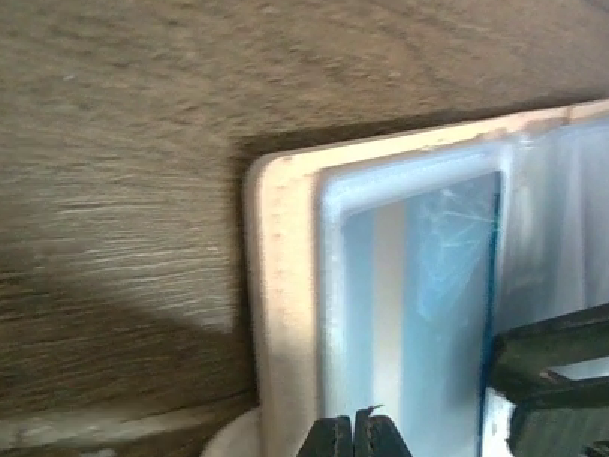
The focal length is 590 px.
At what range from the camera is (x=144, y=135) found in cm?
7.5

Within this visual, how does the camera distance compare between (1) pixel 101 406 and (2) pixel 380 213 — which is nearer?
(1) pixel 101 406

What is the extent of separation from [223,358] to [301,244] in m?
0.021

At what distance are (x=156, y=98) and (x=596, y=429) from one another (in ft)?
0.339

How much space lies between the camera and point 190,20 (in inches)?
3.03

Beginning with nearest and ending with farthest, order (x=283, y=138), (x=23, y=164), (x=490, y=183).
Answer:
(x=23, y=164)
(x=283, y=138)
(x=490, y=183)

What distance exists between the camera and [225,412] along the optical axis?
0.093m

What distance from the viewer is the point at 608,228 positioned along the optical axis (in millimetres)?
184

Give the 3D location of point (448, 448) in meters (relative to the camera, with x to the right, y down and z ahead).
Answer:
(0.035, 0.053, 0.138)

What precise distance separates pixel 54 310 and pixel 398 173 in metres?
0.061

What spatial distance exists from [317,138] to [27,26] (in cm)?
4.5

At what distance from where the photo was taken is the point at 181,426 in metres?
0.088

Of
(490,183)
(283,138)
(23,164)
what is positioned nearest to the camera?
(23,164)

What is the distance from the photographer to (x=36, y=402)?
0.237 ft

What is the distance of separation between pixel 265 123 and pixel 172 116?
0.051ft

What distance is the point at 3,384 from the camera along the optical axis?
0.227 ft

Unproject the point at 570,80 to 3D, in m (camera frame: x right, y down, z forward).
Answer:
(0.074, -0.041, 0.158)

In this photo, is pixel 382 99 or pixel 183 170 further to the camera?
pixel 382 99

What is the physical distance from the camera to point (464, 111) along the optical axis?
0.407 feet

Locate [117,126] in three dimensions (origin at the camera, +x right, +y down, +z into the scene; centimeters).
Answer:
(-2.2, -1.2, 7.3)

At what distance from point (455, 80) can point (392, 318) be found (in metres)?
0.051

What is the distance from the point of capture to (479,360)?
140 mm

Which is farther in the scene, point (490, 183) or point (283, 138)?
point (490, 183)
